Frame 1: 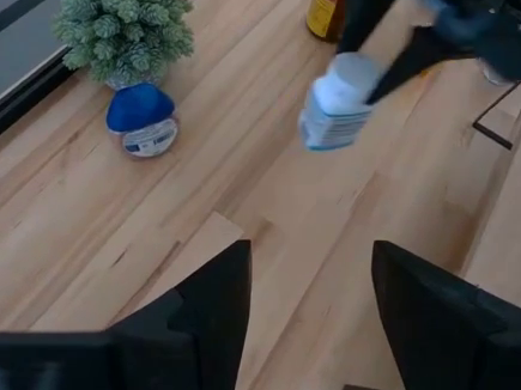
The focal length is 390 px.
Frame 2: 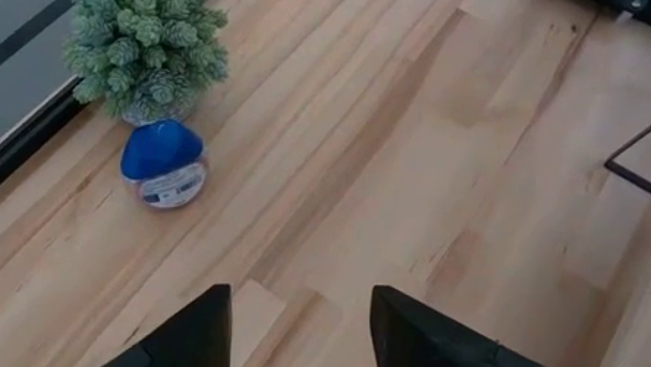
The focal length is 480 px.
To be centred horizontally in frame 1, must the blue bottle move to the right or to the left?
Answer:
Right
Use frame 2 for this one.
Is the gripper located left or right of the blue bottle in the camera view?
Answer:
Right
